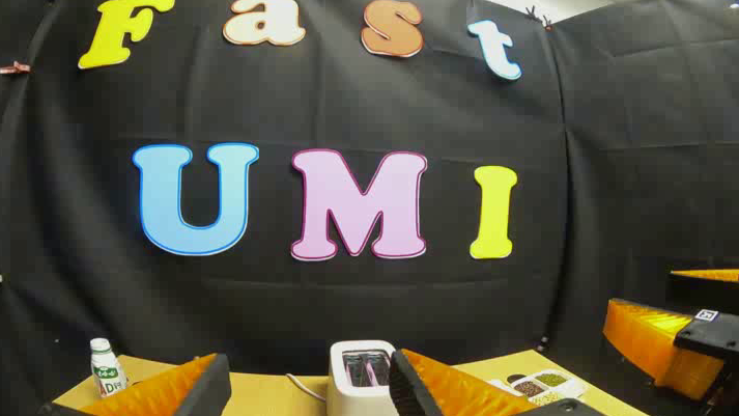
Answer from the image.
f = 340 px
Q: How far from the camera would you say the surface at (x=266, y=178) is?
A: 78.9 cm.
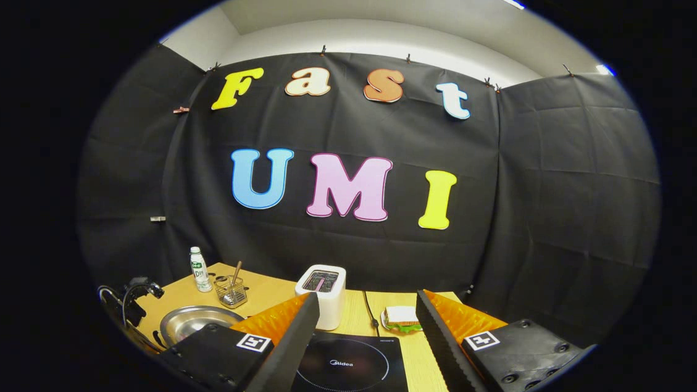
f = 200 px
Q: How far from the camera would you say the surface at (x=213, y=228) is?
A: 84.6 cm.
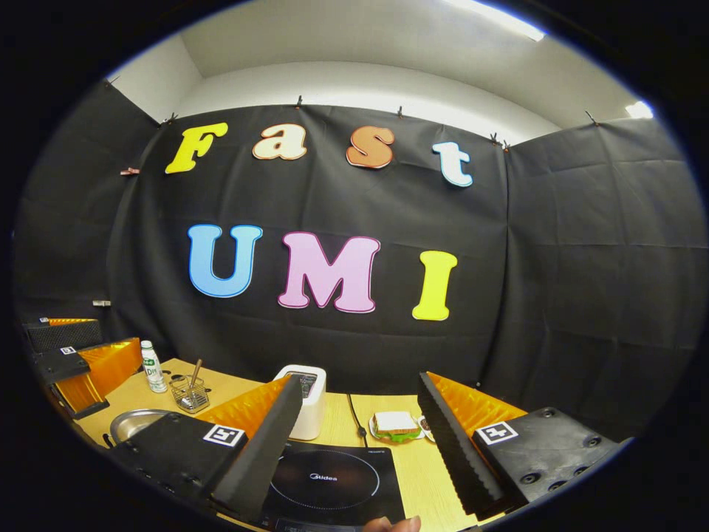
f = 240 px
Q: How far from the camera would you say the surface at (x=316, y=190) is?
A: 92.4 cm.
